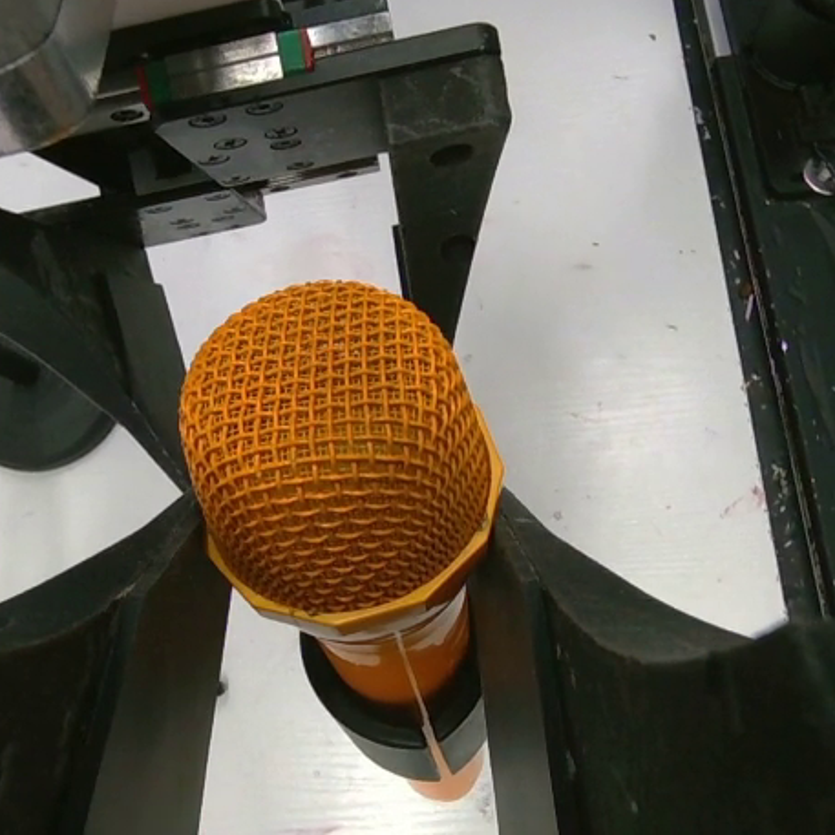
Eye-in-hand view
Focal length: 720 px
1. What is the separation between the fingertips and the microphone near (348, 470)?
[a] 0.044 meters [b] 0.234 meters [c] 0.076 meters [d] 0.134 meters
a
